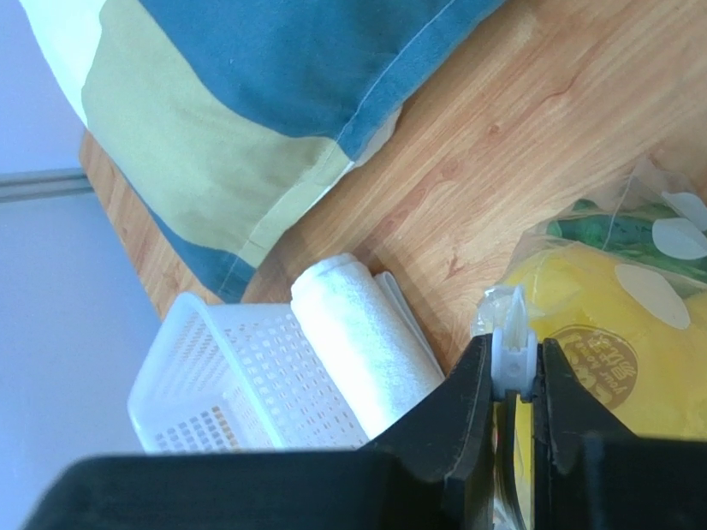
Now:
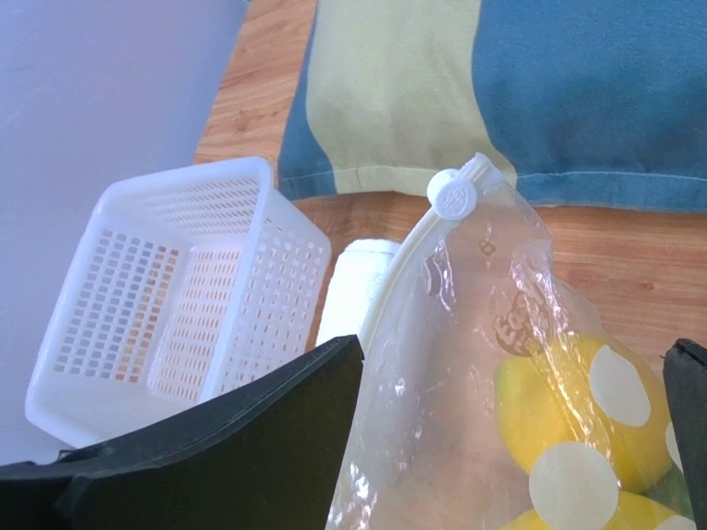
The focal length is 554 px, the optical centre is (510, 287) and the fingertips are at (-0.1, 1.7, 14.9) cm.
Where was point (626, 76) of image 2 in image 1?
[293, 5]
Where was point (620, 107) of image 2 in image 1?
[317, 29]
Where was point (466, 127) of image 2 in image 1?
[261, 142]
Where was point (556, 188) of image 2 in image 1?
[364, 124]
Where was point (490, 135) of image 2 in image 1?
[281, 132]
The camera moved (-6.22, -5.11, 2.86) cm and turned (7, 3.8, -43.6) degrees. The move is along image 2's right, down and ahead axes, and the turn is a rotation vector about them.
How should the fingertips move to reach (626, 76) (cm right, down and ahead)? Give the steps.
In image 1: (293, 5)
Lens distortion: small
With the camera's turn undone = (293, 5) rotated by (-7, -3.8, 43.6) degrees = (489, -2)
Shift in x = 489 − 626 = -137 px
Pixels from centre = 489 − 510 = -21 px
Depth = (focal length × move right − pixels from centre × move ahead) / shift = (554 × (-6.22) − (-21) × 2.86) / (-137) = (-3445.88 − (-60.06)) / (-137) = -3385.82 / (-137) = 24.7 cm
Right of the camera = (x − centre x) × depth / focal length = (626 − 510) × 24.7 / 554 = 5.2 cm
Down from the camera = (y − centre y) × depth / focal length = (76 − 287) × 24.7 / 554 = -9.4 cm
From the fingertips = (right, down, depth) − fingertips = (5.2, -9.4, 24.7) − (-0.1, 1.7, 14.9) = (5.3, -11.1, 9.8) cm
If I closed now, would that point be between the fingertips? no
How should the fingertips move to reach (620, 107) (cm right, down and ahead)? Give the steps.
In image 1: (317, 29)
Lens distortion: small
With the camera's turn undone = (317, 29) rotated by (-7, -3.8, 43.6) degrees = (490, 29)
Shift in x = 490 − 620 = -130 px
Pixels from centre = 490 − 510 = -20 px
Depth = (focal length × move right − pixels from centre × move ahead) / shift = (554 × (-6.22) − (-20) × 2.86) / (-130) = (-3445.88 − (-57.2)) / (-130) = -3388.68 / (-130) = 26.1 cm
Right of the camera = (x − centre x) × depth / focal length = (620 − 510) × 26.1 / 554 = 5.2 cm
Down from the camera = (y − centre y) × depth / focal length = (107 − 287) × 26.1 / 554 = -8.5 cm
From the fingertips = (right, down, depth) − fingertips = (5.2, -8.5, 26.1) − (-0.1, 1.7, 14.9) = (5.3, -10.2, 11.2) cm
If I closed now, would that point be between the fingertips? no
